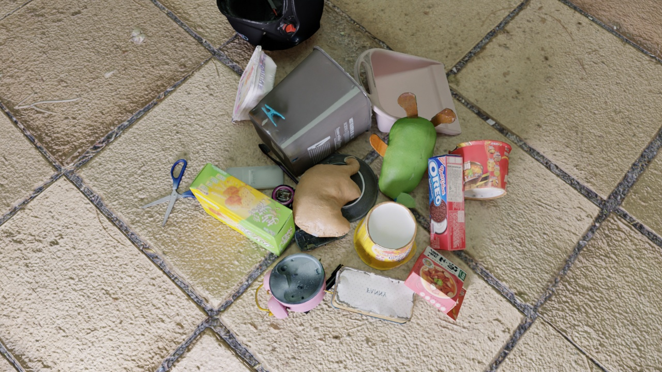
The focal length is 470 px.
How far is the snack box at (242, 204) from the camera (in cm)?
100.6
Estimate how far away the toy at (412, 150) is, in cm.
107.3
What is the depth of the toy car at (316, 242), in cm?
105.4
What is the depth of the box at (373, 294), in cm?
98.8
